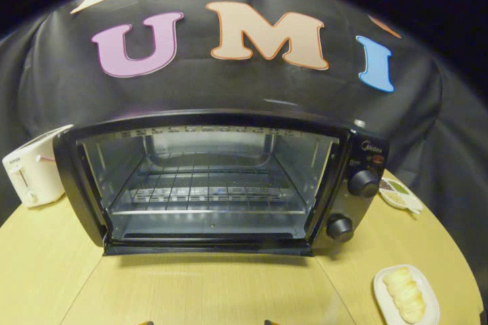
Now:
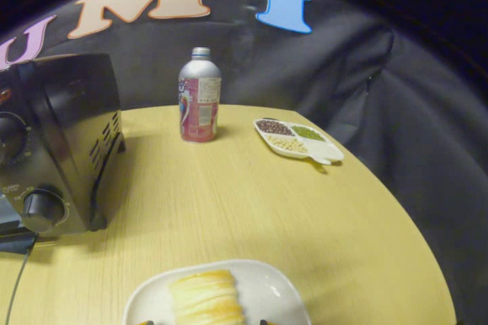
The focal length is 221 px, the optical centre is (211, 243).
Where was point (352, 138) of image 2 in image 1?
[413, 183]
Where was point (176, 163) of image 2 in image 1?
hidden
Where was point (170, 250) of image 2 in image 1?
[376, 260]
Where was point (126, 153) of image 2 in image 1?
hidden
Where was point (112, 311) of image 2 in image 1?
[364, 291]
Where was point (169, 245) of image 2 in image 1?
[374, 257]
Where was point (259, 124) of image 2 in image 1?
hidden
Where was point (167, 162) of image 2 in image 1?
hidden
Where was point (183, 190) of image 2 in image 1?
[364, 226]
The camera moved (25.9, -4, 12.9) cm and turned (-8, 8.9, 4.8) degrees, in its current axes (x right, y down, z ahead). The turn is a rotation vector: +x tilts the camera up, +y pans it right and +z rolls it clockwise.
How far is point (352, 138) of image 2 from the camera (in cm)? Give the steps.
Match in image 1: (413, 183)
Lens distortion: too large to triangulate
Depth ≈ 60.2 cm
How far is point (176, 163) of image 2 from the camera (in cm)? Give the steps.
Match in image 1: hidden, so can't triangulate
Depth ≈ 28.1 cm
